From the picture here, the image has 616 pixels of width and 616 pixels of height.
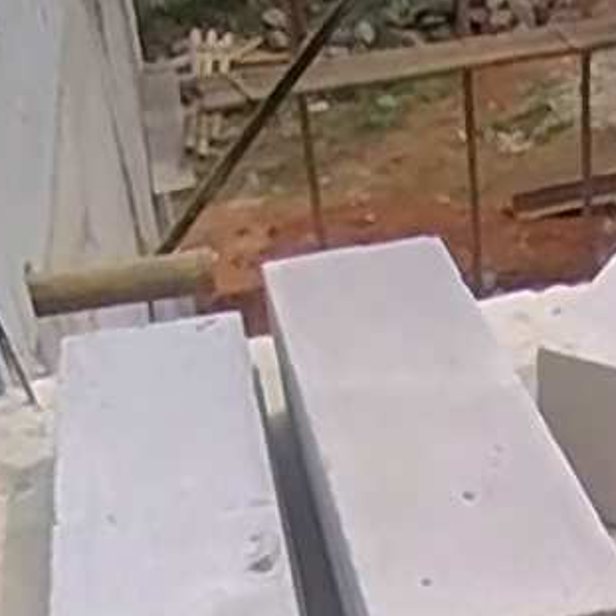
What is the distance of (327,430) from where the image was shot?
3.499ft

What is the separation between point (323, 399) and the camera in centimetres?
110.5

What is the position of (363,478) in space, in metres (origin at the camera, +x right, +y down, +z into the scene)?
(0.045, 0.139, 1.012)

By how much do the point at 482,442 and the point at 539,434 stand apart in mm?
57

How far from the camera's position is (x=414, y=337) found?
3.856 feet

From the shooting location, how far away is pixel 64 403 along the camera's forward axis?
123.8 cm

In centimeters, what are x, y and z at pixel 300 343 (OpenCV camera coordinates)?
(-0.7, 3.4, 119.6)

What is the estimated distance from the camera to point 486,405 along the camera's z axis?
1091 millimetres

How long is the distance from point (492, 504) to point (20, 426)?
0.710 m

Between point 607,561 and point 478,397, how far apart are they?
231 mm

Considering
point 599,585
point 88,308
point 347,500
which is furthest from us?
point 88,308

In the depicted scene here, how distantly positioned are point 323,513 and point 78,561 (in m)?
0.220

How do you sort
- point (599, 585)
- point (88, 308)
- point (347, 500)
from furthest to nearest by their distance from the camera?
point (88, 308) → point (347, 500) → point (599, 585)

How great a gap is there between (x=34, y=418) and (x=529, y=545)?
0.761 m

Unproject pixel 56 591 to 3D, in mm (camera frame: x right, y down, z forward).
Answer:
(-204, 231, 1024)

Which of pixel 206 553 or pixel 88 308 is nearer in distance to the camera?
pixel 206 553

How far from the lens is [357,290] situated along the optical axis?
1.274 m

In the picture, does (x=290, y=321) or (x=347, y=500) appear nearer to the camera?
(x=347, y=500)

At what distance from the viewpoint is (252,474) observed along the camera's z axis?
111.7cm

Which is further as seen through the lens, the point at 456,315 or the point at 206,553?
the point at 456,315

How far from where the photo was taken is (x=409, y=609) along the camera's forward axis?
2.915 feet

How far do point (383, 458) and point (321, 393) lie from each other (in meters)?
0.106

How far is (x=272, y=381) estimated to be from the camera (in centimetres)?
149.0
